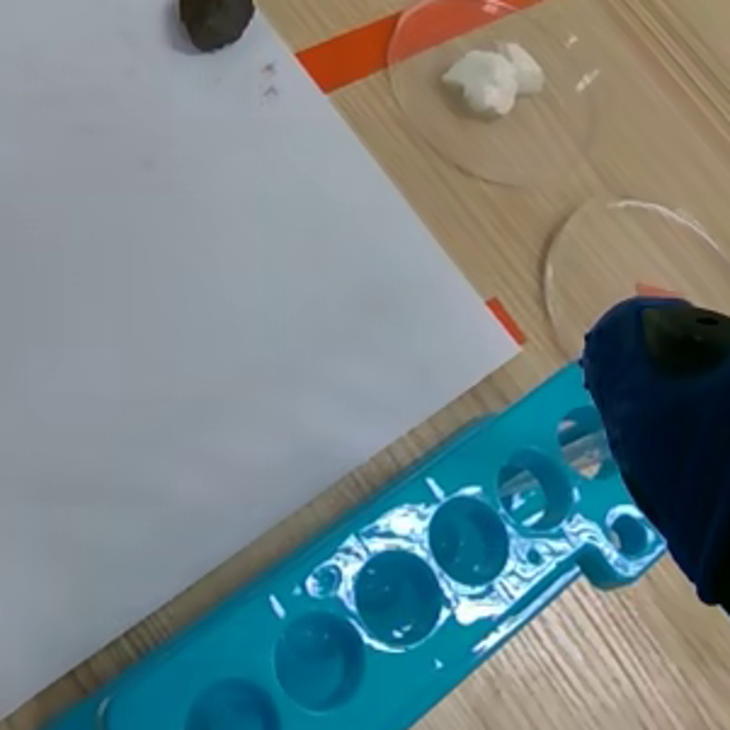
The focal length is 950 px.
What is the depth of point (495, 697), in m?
0.278
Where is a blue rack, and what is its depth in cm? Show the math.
Location: (379, 629)
Endpoints: (295, 554), (414, 722)
Apparent size = sqrt((414 - 295)**2 + (722 - 554)**2) = 206 px
Actual size ~ 4.3 cm
Depth = focal length * actual size / apparent size = 950 * 4.3 / 206 = 19.8 cm
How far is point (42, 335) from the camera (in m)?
0.280
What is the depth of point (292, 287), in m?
0.314
